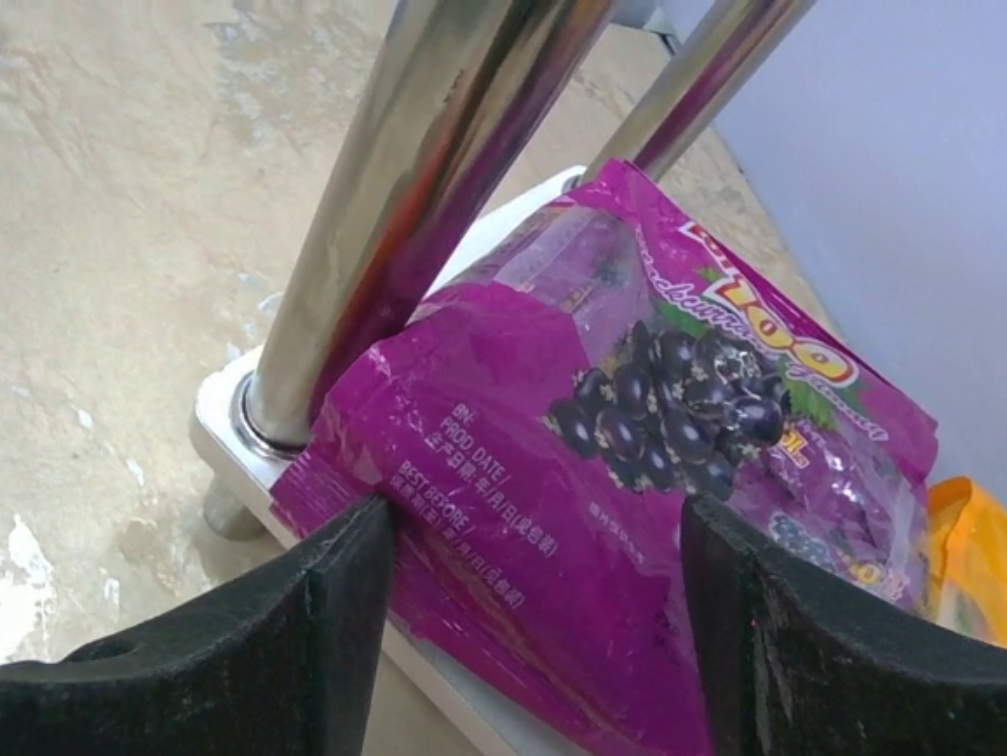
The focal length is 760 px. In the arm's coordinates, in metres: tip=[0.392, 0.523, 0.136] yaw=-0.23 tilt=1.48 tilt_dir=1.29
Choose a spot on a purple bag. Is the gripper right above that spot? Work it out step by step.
Purple bag: at (629, 453)
Going straight down, the gripper lands at: (537, 507)
Gap right in the picture ≈ 0.022 m
Gap up in the picture ≈ 0.019 m
Picture right, in the arm's axes = (cos(yaw), sin(yaw)) = (cos(-0.23), sin(-0.23)) = (0.974, -0.228)
Picture up, in the arm's axes = (-sin(yaw), cos(yaw)) = (0.228, 0.974)
Move = gap right · picture right + gap up · picture up = 0.022 · (0.974, -0.228) + 0.019 · (0.228, 0.974) = (0.026, 0.013) m
Target = tip + move = (0.392, 0.523) + (0.026, 0.013) = (0.418, 0.536) m
Length of the move = √(0.026² + 0.013²) = 0.029 m
Lined up (within 0.02 m)? 0.029 ≥ 0.02, so no
